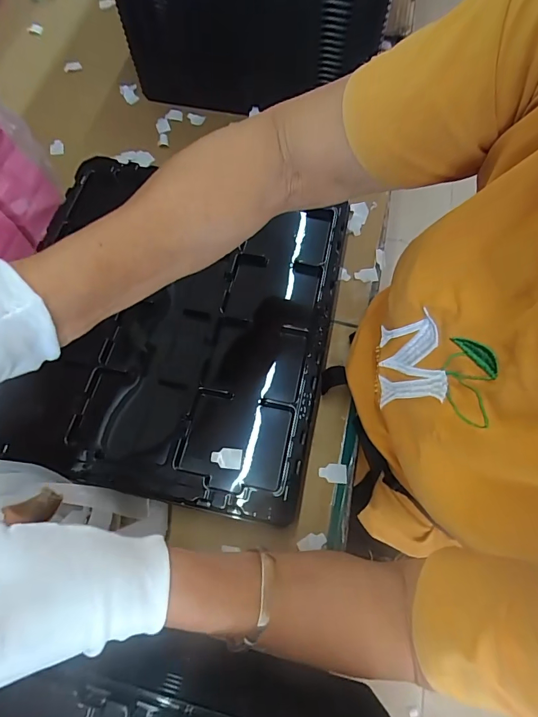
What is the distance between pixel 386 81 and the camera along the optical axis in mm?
221

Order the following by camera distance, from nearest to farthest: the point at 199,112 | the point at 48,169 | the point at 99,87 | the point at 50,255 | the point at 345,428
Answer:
the point at 50,255 → the point at 345,428 → the point at 48,169 → the point at 199,112 → the point at 99,87

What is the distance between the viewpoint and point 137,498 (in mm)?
365

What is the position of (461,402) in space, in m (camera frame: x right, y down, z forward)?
(0.123, 0.028, 0.258)

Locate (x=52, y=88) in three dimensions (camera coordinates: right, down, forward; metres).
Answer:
(-0.348, -0.434, 0.648)

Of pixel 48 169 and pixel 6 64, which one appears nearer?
pixel 48 169

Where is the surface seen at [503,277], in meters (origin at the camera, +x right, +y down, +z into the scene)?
(0.131, -0.045, 0.224)

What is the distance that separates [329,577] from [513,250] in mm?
236

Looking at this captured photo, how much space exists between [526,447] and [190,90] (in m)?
0.650

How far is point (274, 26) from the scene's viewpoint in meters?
0.510

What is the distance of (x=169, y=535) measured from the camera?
0.363 meters

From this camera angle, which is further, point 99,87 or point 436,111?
point 99,87

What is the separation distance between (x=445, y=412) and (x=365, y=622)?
0.485ft

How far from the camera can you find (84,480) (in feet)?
1.176

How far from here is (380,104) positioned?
227 mm

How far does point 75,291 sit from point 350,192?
0.207 meters

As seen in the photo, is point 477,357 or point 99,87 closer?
point 477,357

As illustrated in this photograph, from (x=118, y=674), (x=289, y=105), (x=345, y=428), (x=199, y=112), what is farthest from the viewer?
(x=199, y=112)

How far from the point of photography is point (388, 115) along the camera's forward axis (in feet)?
0.744

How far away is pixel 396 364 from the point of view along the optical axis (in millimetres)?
319

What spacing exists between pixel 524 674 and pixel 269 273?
389mm

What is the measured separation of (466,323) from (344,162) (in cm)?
13.0

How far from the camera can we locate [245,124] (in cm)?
27.3
